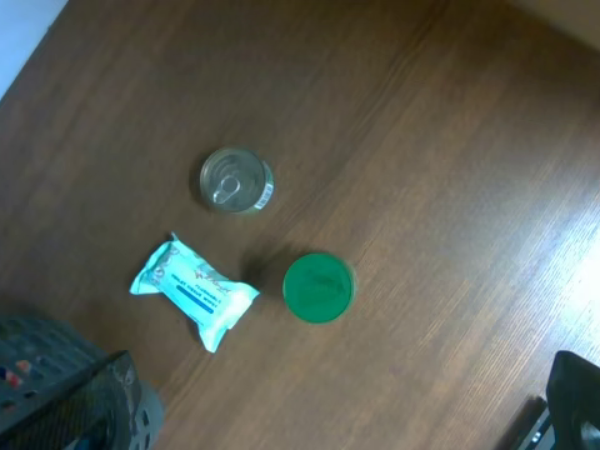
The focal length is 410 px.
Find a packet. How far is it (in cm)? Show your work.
Position in the image: (214, 299)
Opposite edges: (149, 258), (235, 322)
Size in the image = sqrt((235 - 149)^2 + (322 - 258)^2) = 107 px
Actual size: about 12.5 cm
Distance from the camera = focal length * actual size / size in the image = 410 * 12.5 / 107 = 47.9 cm
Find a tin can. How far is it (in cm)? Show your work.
Position in the image: (236, 179)
Opposite edges: (200, 180), (273, 180)
Size in the image = 273 - 200 = 73 px
Actual size: about 8.0 cm
Distance from the camera = focal length * actual size / size in the image = 410 * 8.0 / 73 = 44.9 cm
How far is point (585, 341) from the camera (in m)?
0.433
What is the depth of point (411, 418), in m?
0.443
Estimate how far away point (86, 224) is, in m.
0.493
